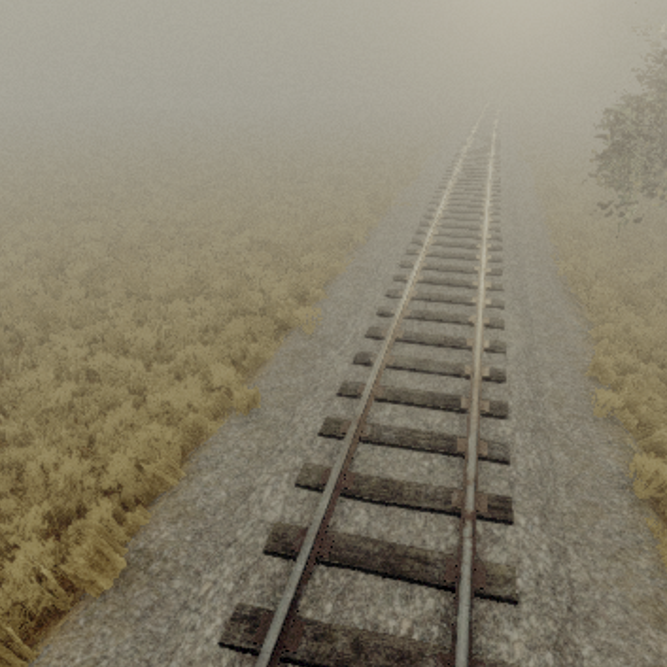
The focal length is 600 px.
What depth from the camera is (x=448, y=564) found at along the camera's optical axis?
6212 mm

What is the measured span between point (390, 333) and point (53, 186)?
20789mm

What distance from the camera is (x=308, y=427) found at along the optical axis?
8.48 meters

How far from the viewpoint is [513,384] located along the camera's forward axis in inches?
380

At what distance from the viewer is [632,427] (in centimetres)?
920

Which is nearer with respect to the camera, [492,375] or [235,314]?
[492,375]

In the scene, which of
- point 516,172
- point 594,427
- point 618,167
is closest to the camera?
point 594,427

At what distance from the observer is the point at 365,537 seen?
6531 millimetres

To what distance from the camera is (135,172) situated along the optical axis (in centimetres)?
2918

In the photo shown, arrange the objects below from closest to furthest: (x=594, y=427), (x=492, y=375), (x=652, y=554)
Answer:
(x=652, y=554) → (x=594, y=427) → (x=492, y=375)

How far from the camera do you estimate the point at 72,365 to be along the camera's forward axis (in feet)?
35.0

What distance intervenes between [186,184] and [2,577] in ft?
70.2

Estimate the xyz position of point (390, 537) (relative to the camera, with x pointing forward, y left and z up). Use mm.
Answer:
(6612, -601, -2130)

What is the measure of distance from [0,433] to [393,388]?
6.00 meters

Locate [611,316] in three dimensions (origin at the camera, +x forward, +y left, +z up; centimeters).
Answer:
(1321, -606, 42)

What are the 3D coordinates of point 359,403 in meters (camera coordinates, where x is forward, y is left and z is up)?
(8.62, -0.37, -0.95)

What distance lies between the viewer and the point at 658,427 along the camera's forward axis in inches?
365

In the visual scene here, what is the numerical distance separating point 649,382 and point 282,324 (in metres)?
6.71

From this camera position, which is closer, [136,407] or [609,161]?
[136,407]

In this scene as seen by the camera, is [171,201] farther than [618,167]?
Yes

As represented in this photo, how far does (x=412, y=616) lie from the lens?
226 inches
